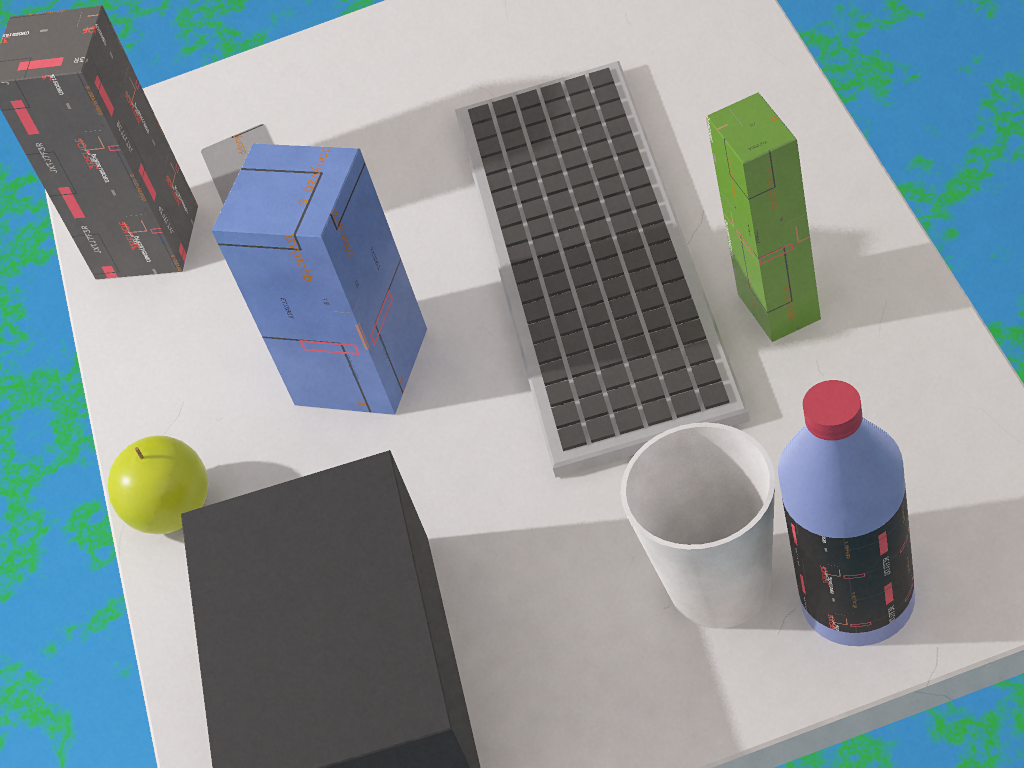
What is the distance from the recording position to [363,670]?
1075mm

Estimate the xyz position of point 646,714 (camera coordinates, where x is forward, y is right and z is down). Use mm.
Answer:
(1131, 78, 192)

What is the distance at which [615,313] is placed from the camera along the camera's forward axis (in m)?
1.307

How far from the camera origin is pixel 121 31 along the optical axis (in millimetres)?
3052

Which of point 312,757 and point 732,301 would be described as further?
point 732,301

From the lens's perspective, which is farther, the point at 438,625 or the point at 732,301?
the point at 732,301

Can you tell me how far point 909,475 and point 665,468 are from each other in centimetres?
16.6

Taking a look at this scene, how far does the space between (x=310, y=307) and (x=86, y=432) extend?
136.4 cm

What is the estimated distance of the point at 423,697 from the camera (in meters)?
1.056

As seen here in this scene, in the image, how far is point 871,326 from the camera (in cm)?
127.6

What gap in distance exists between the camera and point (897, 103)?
8.526ft

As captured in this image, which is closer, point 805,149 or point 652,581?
point 652,581

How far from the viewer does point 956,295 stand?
4.192 feet

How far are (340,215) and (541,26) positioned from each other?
1.306ft

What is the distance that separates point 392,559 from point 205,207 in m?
0.465

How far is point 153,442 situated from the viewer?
1266 millimetres

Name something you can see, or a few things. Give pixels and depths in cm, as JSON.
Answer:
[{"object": "box", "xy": [95, 142], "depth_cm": 134.3}]

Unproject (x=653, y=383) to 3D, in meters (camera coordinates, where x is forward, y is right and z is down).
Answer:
(1.263, 0.092, 0.000)
